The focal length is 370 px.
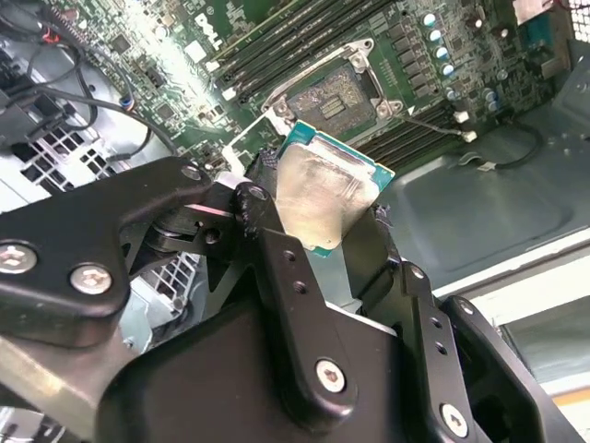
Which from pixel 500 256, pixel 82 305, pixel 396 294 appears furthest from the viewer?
pixel 500 256

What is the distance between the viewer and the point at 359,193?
0.145 meters

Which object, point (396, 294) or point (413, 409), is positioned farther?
point (396, 294)

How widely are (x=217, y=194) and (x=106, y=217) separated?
41 mm

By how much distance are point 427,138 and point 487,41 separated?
8.4 centimetres

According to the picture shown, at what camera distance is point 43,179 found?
0.275 m

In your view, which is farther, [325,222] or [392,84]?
[392,84]

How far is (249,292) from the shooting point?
0.302 feet

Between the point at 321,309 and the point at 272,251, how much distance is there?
0.018 meters

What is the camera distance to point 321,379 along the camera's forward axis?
0.200 ft

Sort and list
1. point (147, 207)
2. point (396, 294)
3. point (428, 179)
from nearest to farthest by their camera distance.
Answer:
point (147, 207), point (396, 294), point (428, 179)

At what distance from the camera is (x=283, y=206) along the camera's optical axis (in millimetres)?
149

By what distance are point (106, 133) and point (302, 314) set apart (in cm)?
33.1

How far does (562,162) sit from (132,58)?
0.326 m

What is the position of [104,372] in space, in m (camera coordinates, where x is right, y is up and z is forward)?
(-0.030, -0.024, 0.058)

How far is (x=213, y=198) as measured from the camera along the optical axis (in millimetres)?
109

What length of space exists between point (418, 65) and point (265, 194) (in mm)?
230

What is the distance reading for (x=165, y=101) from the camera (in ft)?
1.001

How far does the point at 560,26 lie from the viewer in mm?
247

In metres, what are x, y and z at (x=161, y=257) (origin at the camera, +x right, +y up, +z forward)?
(-0.035, -0.010, 0.098)

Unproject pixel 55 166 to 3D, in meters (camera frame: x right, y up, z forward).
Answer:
(-0.191, 0.043, 0.291)

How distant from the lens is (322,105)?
0.301 m

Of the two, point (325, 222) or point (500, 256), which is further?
point (500, 256)
